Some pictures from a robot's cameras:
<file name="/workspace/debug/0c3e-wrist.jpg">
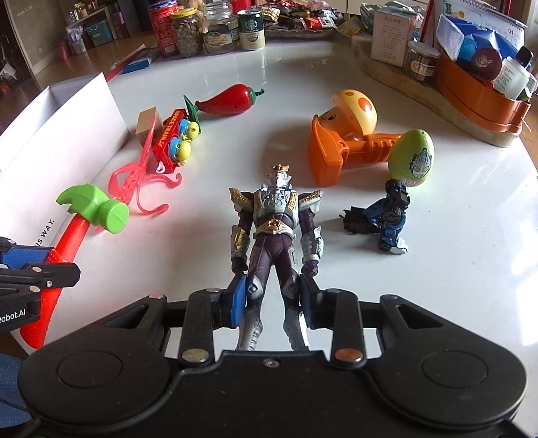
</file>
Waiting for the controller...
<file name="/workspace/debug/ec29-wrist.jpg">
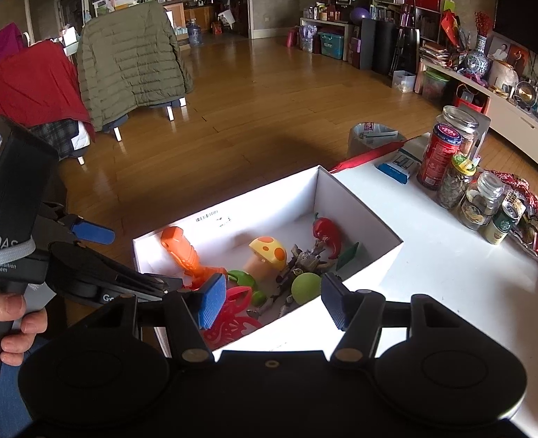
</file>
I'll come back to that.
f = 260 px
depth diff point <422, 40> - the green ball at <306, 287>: 135.5 centimetres.
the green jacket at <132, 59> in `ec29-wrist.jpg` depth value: 110.0 centimetres.
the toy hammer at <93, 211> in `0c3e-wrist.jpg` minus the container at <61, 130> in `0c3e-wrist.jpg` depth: -6.4 centimetres.
